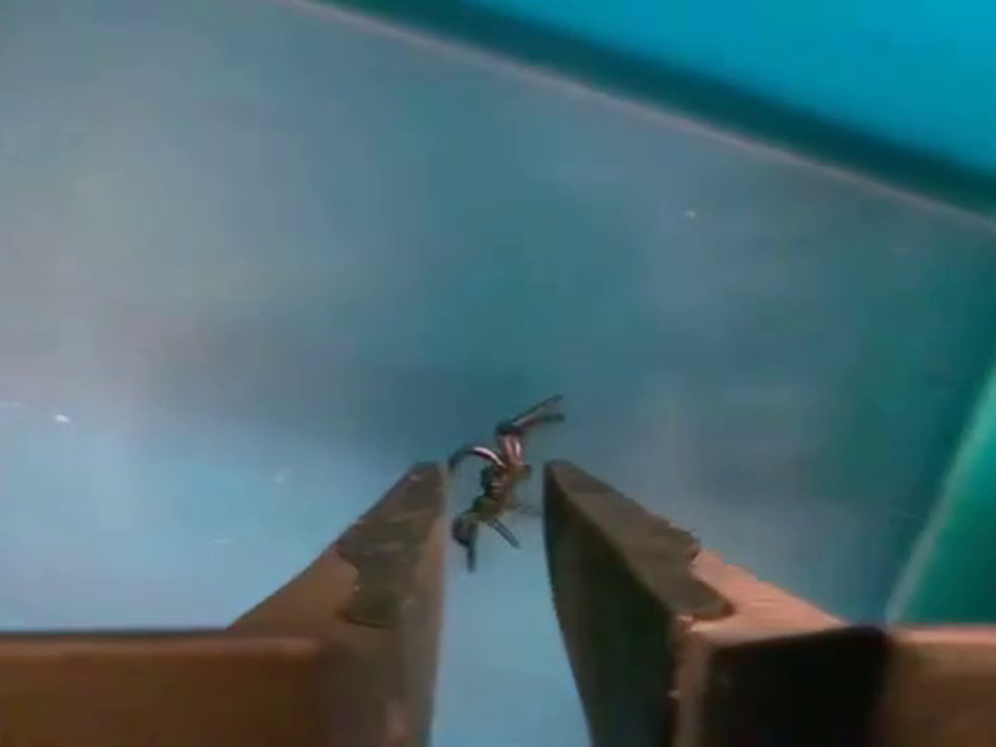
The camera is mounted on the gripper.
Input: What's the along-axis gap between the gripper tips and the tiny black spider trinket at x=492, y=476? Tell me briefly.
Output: About 0.9 in.
